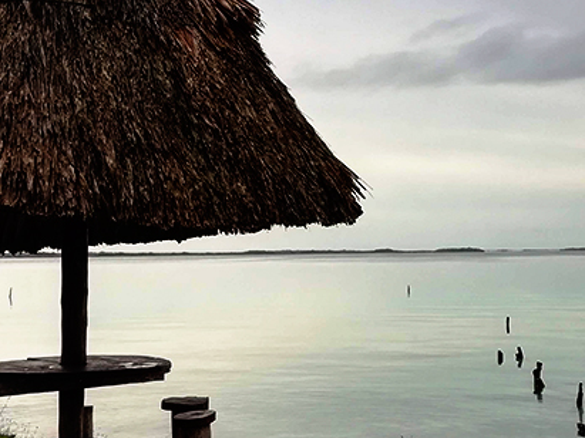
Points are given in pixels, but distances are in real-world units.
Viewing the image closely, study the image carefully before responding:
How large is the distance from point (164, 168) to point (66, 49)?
111cm

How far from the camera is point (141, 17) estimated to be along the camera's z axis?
6144mm

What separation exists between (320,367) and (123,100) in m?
23.3

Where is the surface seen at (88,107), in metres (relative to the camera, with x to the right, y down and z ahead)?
(-1.33, -0.74, 5.64)

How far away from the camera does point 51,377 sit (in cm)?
588

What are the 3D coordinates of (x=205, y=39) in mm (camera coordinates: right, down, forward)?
(-643, -1375, 6382)

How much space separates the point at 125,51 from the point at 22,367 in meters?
2.43

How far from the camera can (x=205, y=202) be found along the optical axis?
18.6ft

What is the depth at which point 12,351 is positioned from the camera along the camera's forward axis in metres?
35.0

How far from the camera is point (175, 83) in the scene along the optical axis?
603 cm

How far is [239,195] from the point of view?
5.83 metres

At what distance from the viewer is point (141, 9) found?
617cm

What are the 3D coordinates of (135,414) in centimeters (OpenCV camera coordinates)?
(-385, 491, 2068)

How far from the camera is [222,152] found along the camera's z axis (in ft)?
19.4

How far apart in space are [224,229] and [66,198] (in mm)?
1140

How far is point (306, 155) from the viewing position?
21.2 ft

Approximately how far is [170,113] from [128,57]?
1.64 ft
